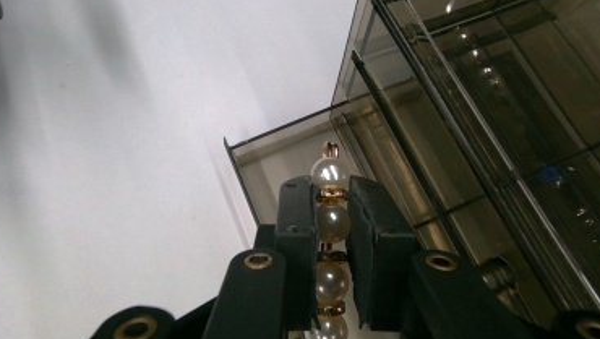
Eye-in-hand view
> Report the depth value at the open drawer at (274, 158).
21.1 cm
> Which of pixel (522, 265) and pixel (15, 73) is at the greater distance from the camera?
pixel (15, 73)
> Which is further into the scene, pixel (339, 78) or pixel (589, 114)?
pixel (589, 114)
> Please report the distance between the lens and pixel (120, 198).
20.1 cm
